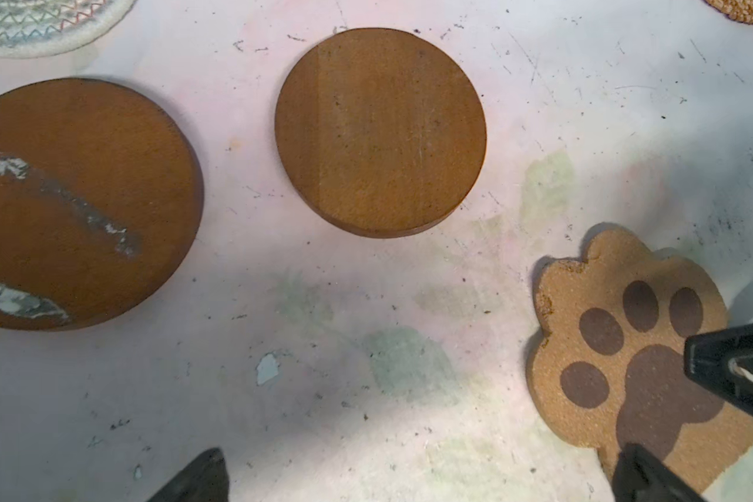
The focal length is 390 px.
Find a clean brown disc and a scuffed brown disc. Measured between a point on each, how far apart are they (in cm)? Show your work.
Clean brown disc: pixel (381, 117), depth ≈ 20.2 cm
Scuffed brown disc: pixel (56, 206), depth ≈ 16.8 cm
Difference in the image plane ≈ 14.1 cm
Depth difference = 20.2 - 16.8 = 3.4 cm
Total distance = √(difference in the image plane² + depth difference²) = √(14.1² + 3.4²) = 14.5 cm
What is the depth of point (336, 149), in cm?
19.4
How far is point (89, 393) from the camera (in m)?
0.160
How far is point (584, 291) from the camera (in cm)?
20.0
